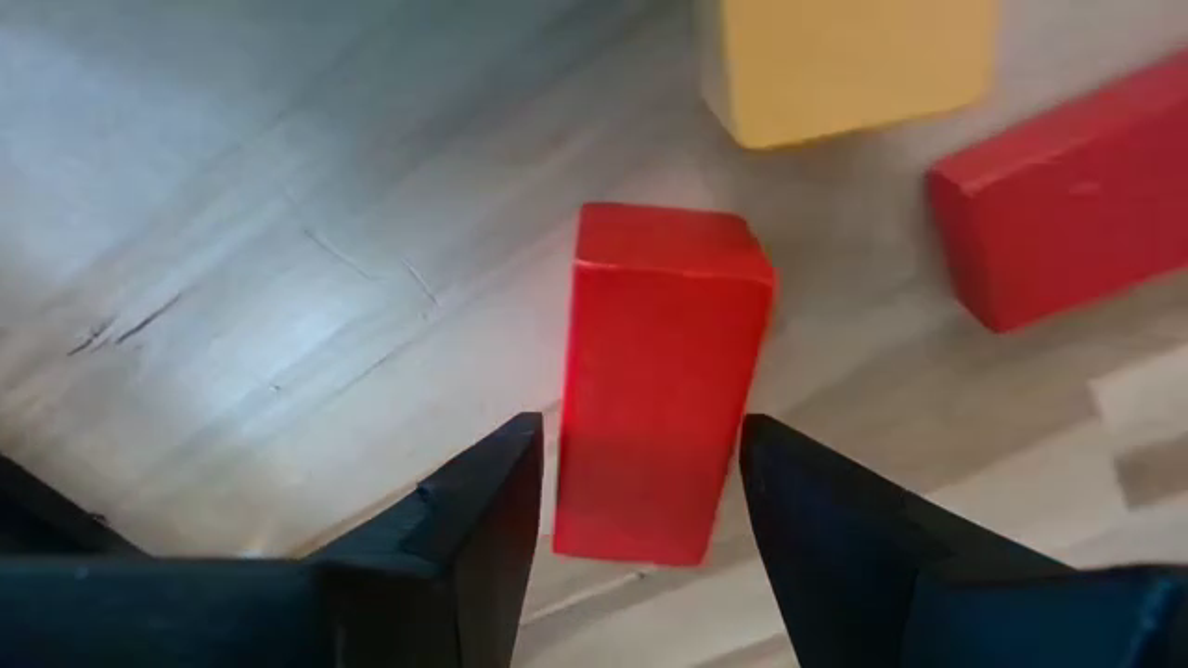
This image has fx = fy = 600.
<question>If the red bar block located at (654, 379) tows the orange block located at (854, 67) behind it, which way is the pair heading in the image, left or right?</question>
<answer>Left.</answer>
<question>From the camera's view, the space between the red bar block located at (654, 379) and the orange block located at (854, 67) lies on which side of the red bar block located at (654, 379), left or right?</question>
<answer>Right.</answer>
<question>If this picture were rotated 90 degrees counterclockwise, which of the red bar block located at (654, 379) or the orange block located at (854, 67) would be further left?</question>
<answer>The orange block.</answer>
<question>Cropping slivers off the image's upper edge, which object is lost sooner, the orange block located at (854, 67) or the red bar block located at (654, 379)?</question>
<answer>The orange block.</answer>
